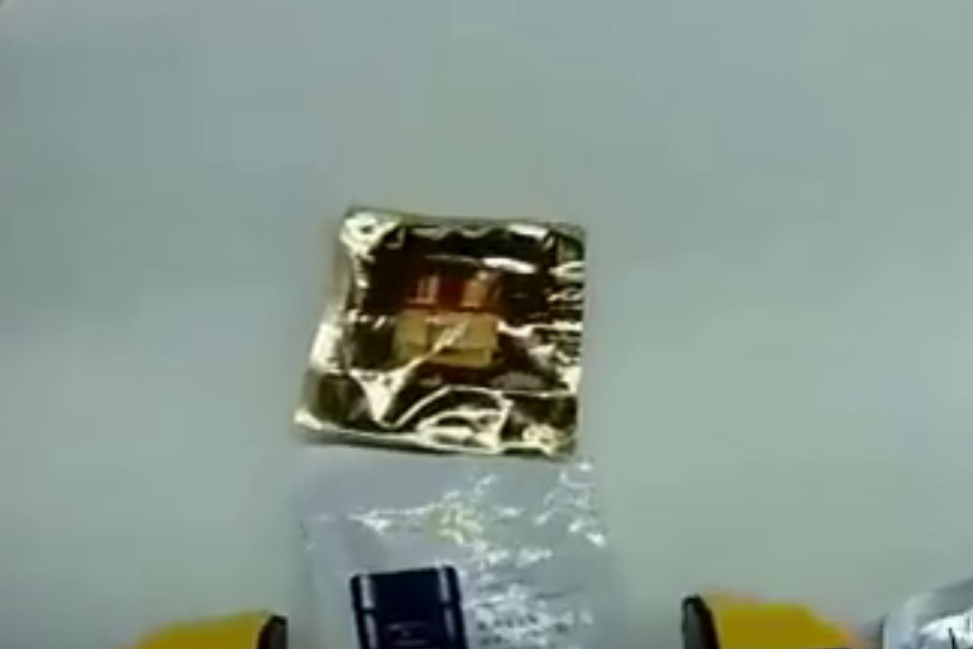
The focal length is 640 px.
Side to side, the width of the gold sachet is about 6.3 cm.
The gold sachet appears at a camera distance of 15.3 cm.
